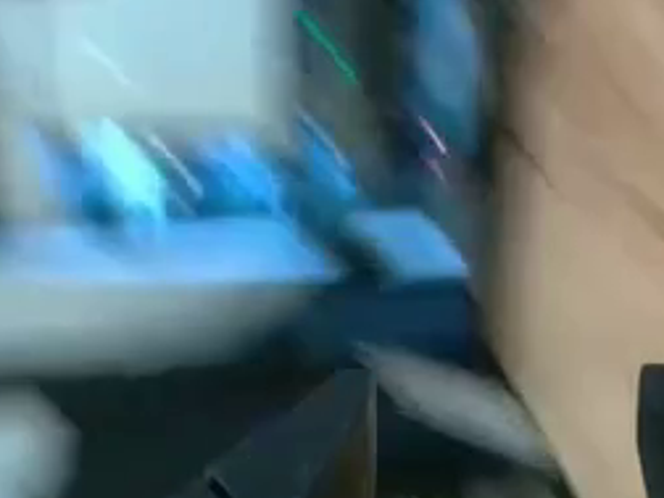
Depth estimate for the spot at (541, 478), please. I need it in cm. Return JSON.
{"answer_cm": 68.4}
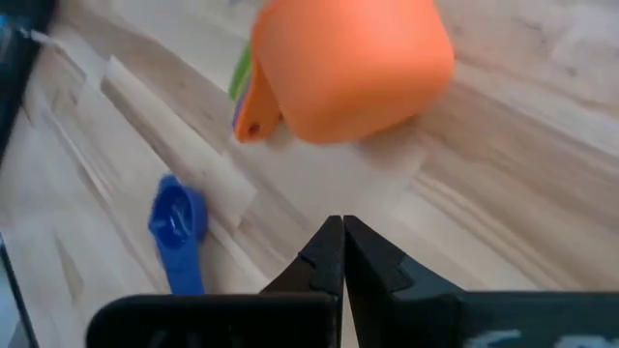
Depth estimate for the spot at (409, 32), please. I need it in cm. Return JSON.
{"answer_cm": 11.6}
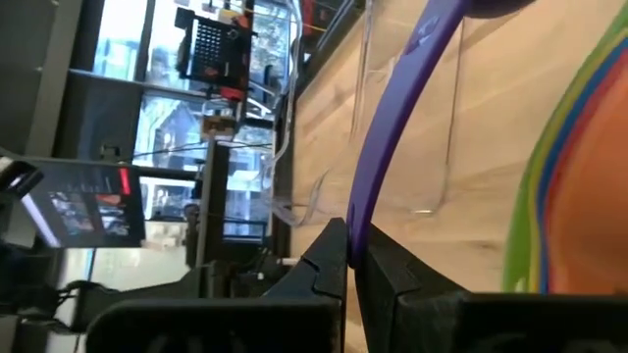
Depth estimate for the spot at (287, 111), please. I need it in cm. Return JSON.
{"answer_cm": 65.4}
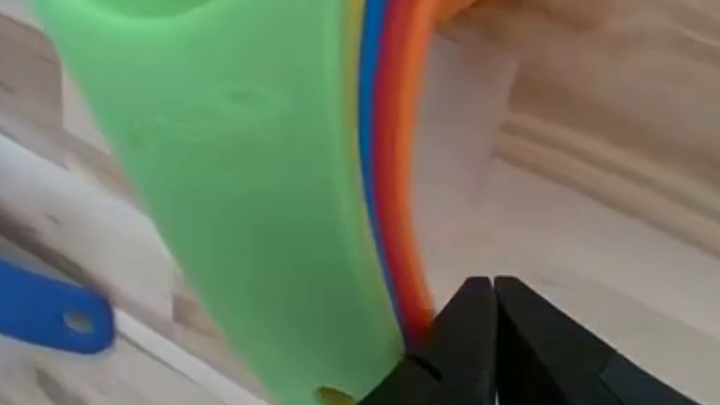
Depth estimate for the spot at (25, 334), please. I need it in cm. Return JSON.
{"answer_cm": 23.6}
